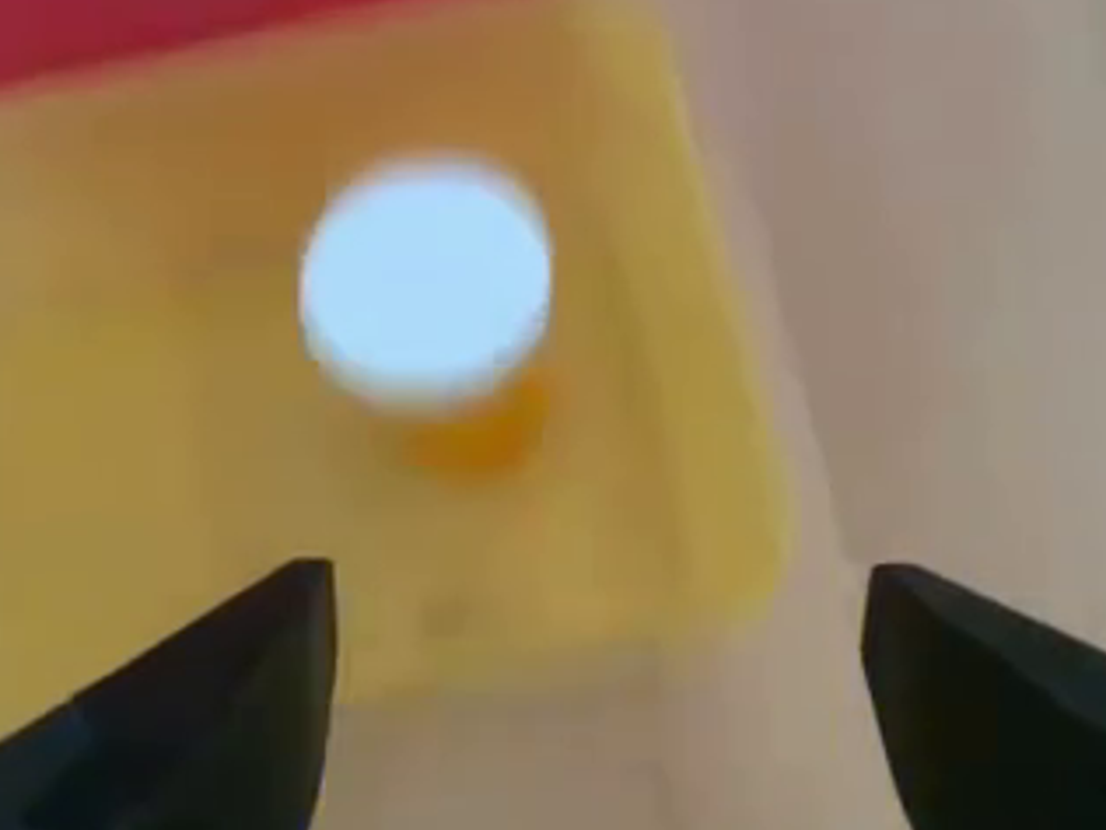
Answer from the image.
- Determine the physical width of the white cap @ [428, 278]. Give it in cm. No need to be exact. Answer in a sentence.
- My estimate is 4 centimeters.
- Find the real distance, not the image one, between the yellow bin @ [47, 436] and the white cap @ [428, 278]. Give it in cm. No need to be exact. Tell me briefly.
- approx 12 centimeters
